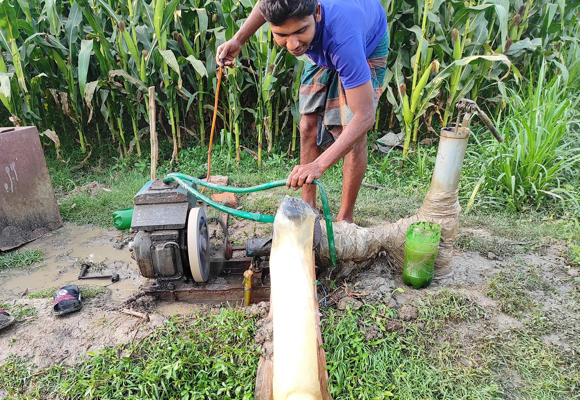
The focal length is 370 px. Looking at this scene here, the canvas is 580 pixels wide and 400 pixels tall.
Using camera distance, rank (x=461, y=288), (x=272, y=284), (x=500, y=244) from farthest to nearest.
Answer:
(x=500, y=244), (x=461, y=288), (x=272, y=284)

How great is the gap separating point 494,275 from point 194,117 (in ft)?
13.2

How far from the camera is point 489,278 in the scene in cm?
256

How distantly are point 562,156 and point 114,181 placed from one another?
498 cm

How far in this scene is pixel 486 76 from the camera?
14.1 ft

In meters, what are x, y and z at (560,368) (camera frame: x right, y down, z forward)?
(1.36, 0.85, 1.85)

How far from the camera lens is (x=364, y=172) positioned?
9.16ft

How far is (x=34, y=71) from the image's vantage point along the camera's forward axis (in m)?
4.54

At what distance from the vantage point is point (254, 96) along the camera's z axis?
5.01 meters

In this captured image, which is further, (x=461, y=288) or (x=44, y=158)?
(x=44, y=158)

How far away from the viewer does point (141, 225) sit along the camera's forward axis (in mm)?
2369

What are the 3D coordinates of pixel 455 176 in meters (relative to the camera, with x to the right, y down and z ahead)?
(1.04, -0.15, 2.31)

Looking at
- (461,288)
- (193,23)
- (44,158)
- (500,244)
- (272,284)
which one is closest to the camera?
(272,284)

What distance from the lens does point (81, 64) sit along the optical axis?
3.98 meters

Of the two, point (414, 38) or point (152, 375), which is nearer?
point (152, 375)

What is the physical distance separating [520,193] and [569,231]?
1.85 ft

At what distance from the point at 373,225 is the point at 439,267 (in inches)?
35.3

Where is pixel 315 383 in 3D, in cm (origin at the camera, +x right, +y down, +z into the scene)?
(10, 72, 145)

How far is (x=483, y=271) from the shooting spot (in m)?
2.66

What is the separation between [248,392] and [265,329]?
0.32 meters

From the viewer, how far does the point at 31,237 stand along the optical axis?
3402mm

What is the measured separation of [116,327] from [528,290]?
2.61 m

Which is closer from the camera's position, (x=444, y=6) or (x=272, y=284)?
(x=272, y=284)
